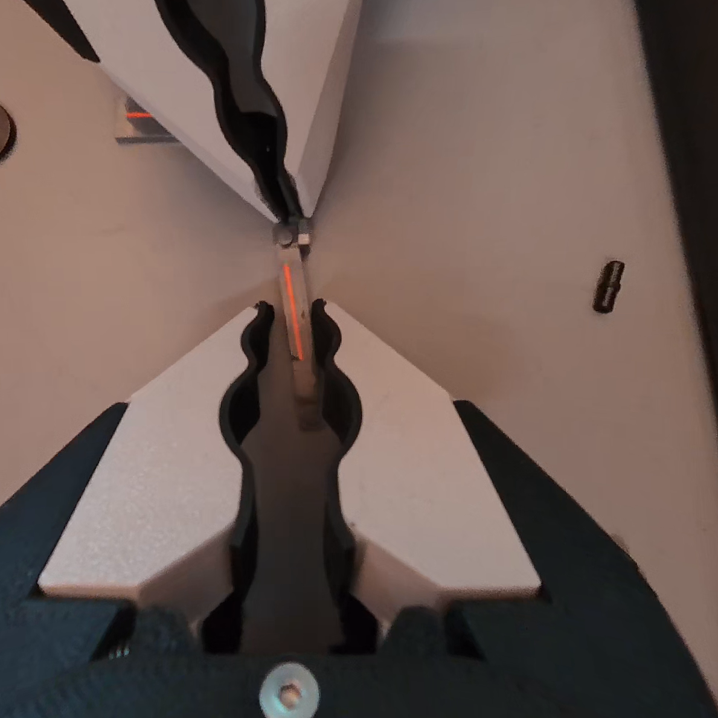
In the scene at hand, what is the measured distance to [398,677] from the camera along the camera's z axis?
5.2 cm

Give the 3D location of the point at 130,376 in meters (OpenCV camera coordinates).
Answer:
(-0.073, 0.005, 0.143)

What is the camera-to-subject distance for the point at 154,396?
0.091 m

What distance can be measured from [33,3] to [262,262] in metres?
0.083

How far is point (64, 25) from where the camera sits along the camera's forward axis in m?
0.095

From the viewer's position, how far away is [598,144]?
0.174 meters

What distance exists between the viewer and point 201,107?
0.111 metres

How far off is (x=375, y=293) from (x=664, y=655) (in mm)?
115

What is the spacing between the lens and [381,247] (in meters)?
0.160

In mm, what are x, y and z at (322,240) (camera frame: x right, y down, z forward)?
(-14, -39, 157)

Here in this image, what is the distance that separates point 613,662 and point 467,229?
0.130m

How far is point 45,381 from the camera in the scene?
0.139 m

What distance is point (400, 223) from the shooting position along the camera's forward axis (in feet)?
0.531

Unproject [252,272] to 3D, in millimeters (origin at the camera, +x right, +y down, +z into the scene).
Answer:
(-36, -28, 153)

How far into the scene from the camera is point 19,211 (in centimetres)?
14.4
